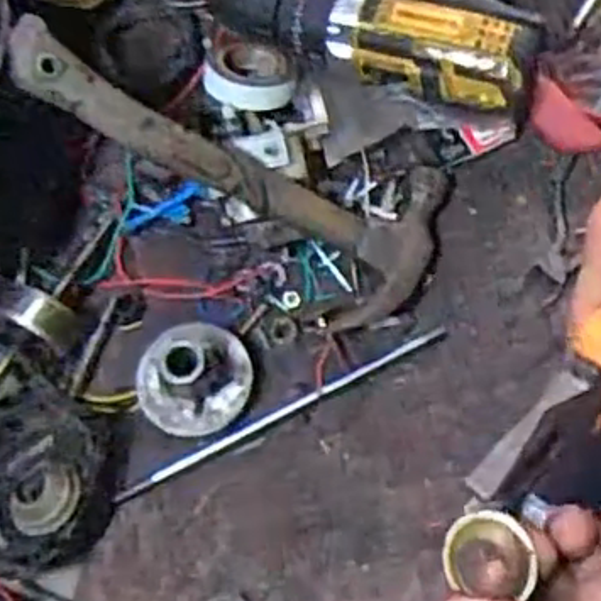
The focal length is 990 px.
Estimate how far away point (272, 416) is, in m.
0.52
